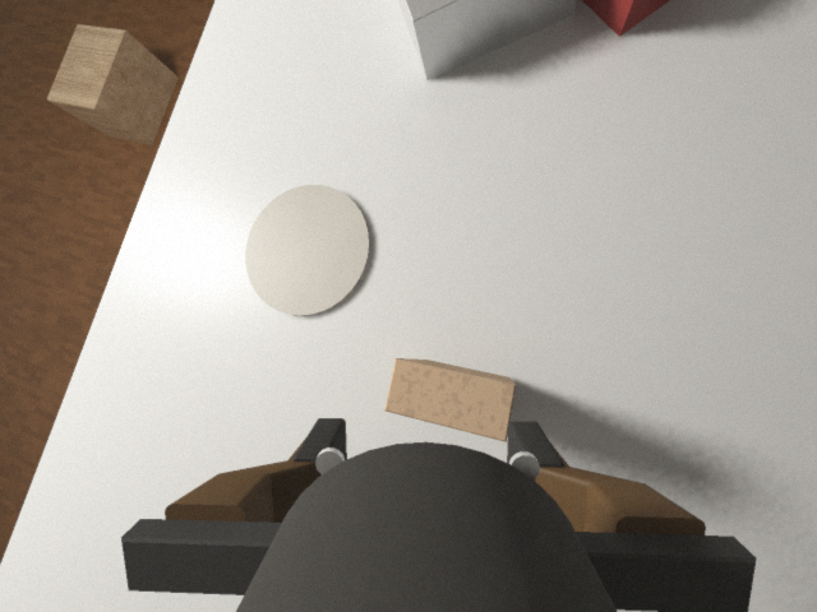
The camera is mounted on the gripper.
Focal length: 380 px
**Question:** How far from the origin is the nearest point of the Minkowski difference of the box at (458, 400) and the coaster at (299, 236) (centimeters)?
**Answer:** 7.6

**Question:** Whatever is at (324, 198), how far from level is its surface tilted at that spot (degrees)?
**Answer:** 0

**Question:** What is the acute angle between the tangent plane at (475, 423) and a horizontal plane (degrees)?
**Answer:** 0

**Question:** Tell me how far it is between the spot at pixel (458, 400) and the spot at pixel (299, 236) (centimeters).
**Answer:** 19.3

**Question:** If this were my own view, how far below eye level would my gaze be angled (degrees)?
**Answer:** 75

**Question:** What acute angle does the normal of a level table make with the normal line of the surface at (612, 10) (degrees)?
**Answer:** 90

